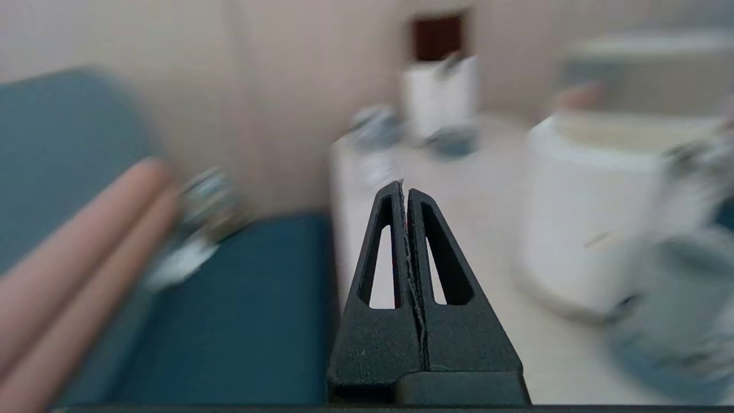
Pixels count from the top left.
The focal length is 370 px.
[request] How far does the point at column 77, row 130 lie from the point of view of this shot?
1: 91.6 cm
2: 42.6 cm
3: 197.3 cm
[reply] 1
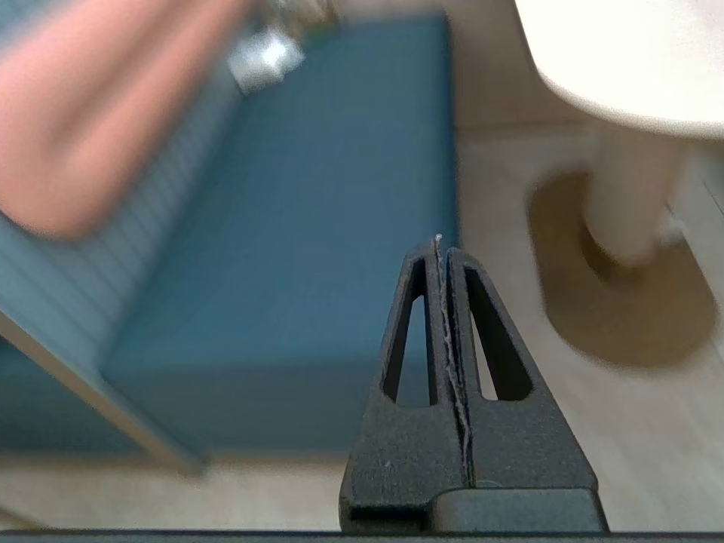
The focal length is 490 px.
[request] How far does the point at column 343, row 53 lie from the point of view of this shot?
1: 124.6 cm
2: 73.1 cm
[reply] 1
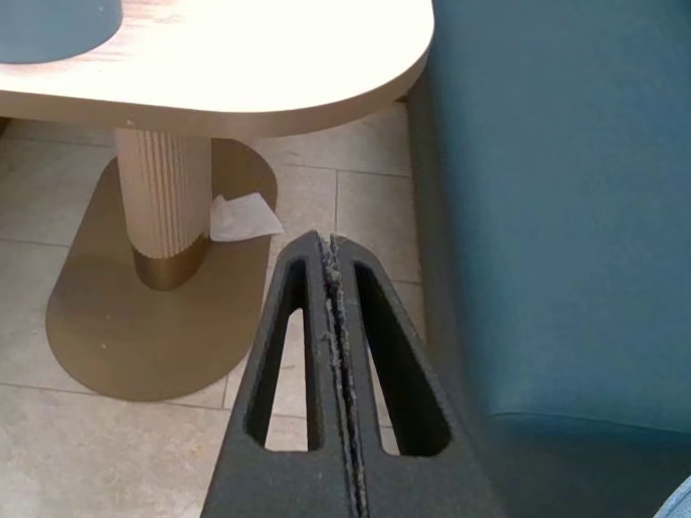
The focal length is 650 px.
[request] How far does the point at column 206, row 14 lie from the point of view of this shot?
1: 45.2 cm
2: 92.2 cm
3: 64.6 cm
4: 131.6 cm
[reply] 1
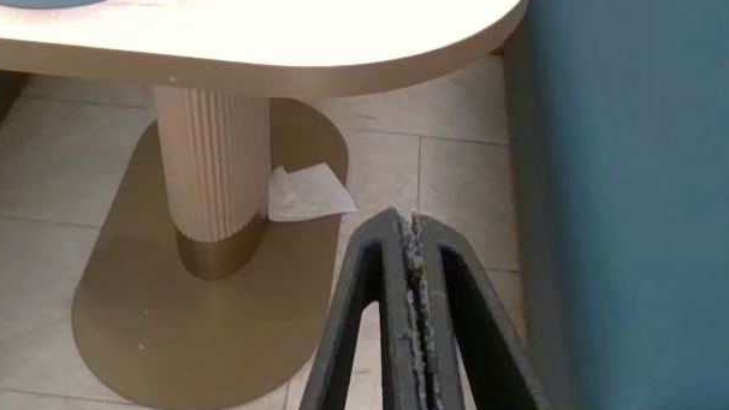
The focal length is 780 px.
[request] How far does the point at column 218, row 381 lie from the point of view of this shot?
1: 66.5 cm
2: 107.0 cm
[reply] 2
